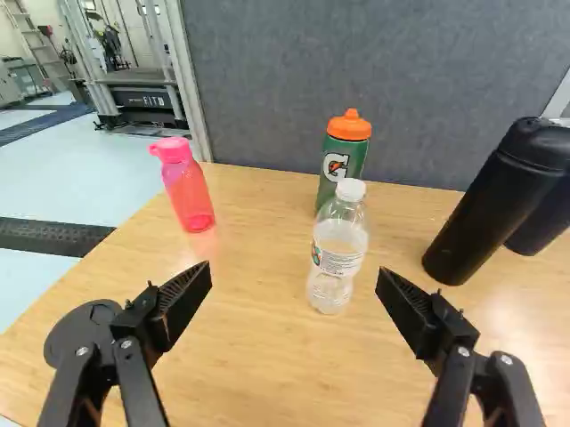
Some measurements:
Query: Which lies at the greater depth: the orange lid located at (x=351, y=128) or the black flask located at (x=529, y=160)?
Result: Between the orange lid located at (x=351, y=128) and the black flask located at (x=529, y=160), the one lying at greater depth is the orange lid.
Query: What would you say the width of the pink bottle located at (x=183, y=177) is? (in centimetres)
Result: The pink bottle located at (x=183, y=177) is approximately 6.4 cm in width.
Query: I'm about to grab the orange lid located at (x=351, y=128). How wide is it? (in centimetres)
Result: Measured across, the orange lid located at (x=351, y=128) comes to 6.6 cm.
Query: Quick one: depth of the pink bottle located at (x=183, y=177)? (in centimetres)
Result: The camera is separated from the pink bottle located at (x=183, y=177) by 35.4 cm.
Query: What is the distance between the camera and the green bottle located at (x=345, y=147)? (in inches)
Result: The green bottle located at (x=345, y=147) has a depth from the camera of 13.1 in.
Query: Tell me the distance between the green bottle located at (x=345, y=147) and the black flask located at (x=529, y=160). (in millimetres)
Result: Taking depth into account, the green bottle located at (x=345, y=147) and the black flask located at (x=529, y=160) are 213 mm apart.
